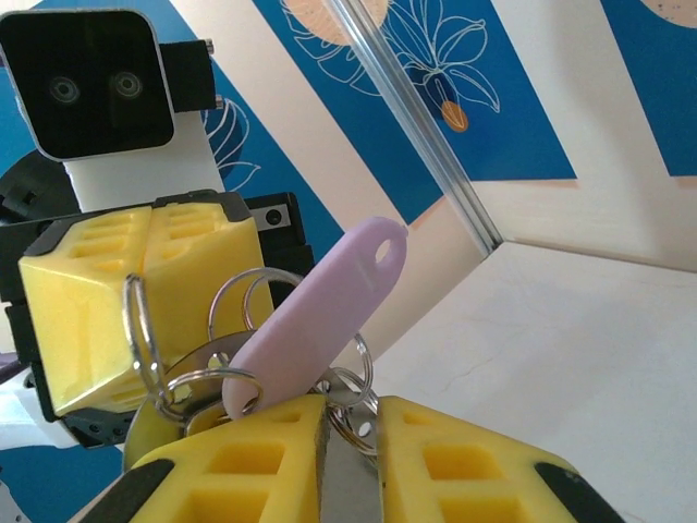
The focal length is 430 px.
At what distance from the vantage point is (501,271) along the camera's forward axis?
75.7 centimetres

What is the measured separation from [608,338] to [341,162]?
19.47 inches

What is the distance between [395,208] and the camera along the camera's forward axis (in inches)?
32.19

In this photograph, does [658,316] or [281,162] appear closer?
[658,316]

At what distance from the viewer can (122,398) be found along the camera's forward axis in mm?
79

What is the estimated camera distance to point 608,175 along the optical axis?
0.54 m

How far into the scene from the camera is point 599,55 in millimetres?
440

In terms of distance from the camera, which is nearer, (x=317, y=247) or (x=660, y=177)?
(x=660, y=177)

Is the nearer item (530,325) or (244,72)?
(530,325)

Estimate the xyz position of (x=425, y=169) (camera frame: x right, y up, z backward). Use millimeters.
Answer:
(152, 177, -825)

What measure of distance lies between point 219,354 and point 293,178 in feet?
2.26

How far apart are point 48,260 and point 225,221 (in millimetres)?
39

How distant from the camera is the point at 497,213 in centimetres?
82.0

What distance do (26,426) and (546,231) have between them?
2.403 ft

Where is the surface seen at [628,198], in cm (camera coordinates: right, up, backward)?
(35.8, 7.9, -53.7)

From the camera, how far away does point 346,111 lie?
75.8cm

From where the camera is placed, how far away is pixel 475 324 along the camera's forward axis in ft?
2.25
